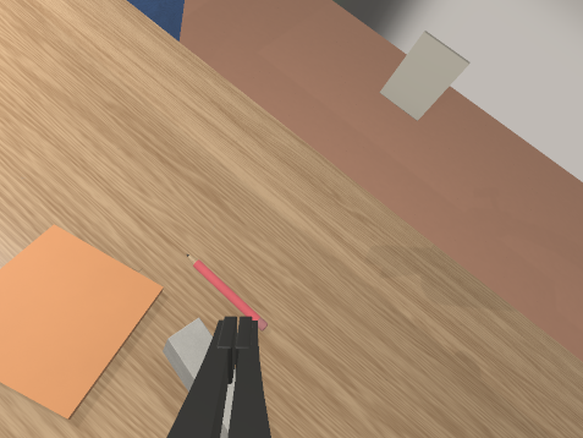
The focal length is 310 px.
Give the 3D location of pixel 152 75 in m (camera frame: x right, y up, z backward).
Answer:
(-0.190, 0.193, -0.403)

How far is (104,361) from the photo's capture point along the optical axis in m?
0.20

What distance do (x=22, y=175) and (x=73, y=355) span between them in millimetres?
172

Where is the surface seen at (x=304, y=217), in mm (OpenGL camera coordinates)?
(14, 1, -373)

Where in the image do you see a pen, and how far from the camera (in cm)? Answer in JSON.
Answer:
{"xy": [227, 291], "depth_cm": 26.7}

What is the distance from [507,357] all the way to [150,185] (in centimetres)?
45.5

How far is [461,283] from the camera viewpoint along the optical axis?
0.43 metres

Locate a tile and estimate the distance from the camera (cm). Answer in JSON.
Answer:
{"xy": [48, 319], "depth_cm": 19.5}

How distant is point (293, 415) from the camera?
0.790ft

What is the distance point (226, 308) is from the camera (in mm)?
266

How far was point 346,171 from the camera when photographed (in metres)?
2.08

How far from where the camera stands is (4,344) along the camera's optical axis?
0.583 ft

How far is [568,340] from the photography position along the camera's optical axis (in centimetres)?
204.5

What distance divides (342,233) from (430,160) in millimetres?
2566

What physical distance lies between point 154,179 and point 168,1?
1.28m

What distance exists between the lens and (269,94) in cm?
223.0
